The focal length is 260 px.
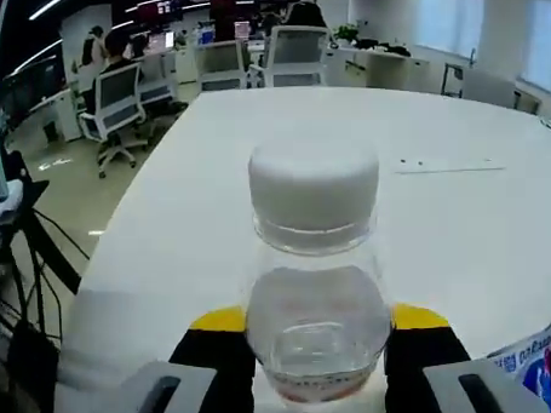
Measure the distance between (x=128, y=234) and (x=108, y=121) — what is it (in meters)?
1.911

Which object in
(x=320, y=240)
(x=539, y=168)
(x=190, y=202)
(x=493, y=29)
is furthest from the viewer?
(x=493, y=29)

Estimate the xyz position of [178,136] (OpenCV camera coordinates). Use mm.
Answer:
(-223, -153, 536)

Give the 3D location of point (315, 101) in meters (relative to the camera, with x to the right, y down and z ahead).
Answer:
(0.110, -0.309, 0.702)

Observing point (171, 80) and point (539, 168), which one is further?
point (171, 80)

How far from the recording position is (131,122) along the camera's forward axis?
6.172 ft

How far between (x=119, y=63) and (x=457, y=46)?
3.860 meters

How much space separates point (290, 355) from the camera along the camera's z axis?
7.8 centimetres

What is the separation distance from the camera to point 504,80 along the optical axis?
0.961m

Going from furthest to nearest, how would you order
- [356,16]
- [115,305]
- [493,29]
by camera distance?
[356,16] > [493,29] > [115,305]

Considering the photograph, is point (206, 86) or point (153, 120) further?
point (153, 120)

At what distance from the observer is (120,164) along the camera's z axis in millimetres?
2012

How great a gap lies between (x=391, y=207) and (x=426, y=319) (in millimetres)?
264

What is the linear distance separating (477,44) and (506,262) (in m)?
3.390

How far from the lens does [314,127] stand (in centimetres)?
53.5

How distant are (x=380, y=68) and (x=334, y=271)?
3746 millimetres

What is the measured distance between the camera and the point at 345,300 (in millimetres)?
75

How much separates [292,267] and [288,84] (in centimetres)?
191.8

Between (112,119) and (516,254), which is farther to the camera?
(112,119)

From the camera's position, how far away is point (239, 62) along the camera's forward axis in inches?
79.70

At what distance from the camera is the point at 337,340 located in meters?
0.075

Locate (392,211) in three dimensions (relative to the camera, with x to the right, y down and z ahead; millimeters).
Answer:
(152, 7, 310)

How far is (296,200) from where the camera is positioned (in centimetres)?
5.5
